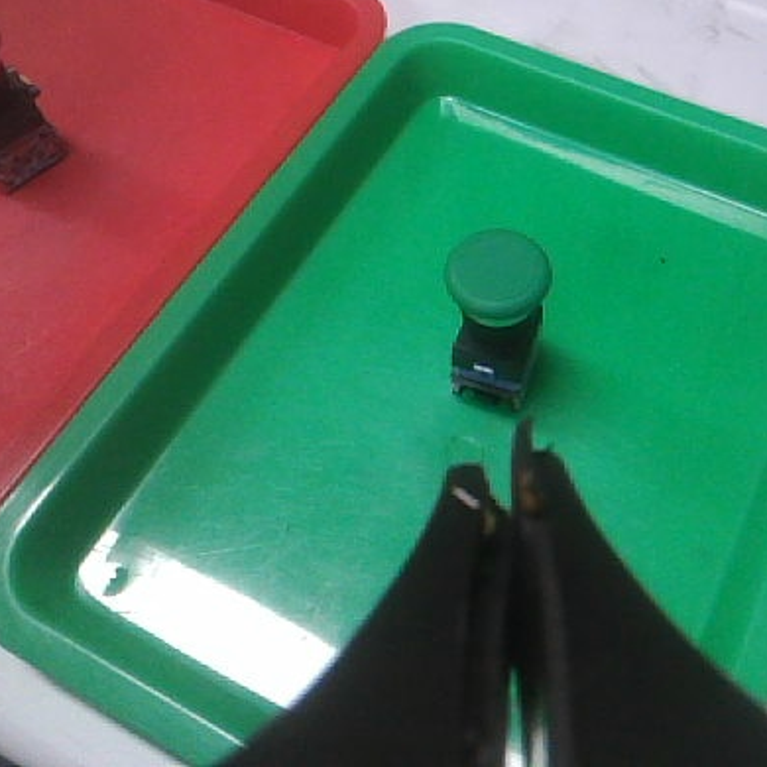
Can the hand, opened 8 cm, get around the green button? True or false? true
